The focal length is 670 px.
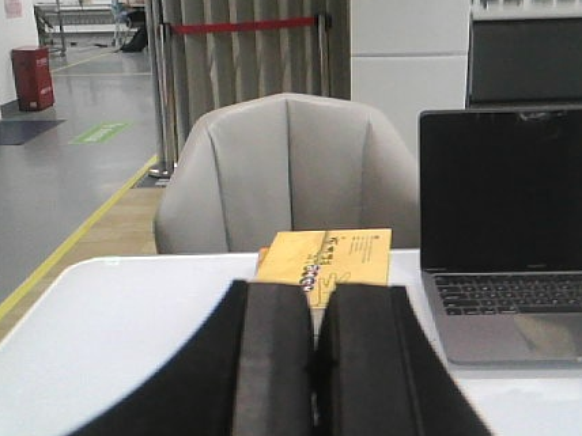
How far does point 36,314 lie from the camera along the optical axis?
2.688 ft

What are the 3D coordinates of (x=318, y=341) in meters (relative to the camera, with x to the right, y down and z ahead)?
(0.005, 0.020, 0.111)

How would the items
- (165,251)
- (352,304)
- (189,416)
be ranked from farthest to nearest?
1. (165,251)
2. (352,304)
3. (189,416)

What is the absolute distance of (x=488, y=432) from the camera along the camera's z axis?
80 mm

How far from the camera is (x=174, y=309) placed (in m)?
0.816

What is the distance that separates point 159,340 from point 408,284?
31.2 centimetres

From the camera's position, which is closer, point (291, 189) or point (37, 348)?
point (37, 348)

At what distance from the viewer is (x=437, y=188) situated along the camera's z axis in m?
0.838

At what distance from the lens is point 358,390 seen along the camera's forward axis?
0.281 feet

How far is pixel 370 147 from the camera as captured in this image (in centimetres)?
118.3

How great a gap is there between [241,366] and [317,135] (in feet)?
3.702

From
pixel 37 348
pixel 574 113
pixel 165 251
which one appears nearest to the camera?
pixel 37 348

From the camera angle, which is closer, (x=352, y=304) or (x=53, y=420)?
(x=352, y=304)

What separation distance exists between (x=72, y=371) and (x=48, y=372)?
0.079 ft

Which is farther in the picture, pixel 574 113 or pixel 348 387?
pixel 574 113

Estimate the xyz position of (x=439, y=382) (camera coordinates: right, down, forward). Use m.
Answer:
(0.020, 0.022, 0.089)

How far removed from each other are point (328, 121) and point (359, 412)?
114.6 cm

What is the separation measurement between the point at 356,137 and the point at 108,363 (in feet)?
2.108

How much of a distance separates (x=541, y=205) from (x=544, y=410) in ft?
1.034

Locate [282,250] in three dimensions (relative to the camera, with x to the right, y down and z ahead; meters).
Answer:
(-0.011, 0.039, 0.809)

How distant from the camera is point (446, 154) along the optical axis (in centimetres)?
82.9

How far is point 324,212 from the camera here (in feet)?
4.001

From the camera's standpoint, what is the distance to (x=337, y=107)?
1222mm
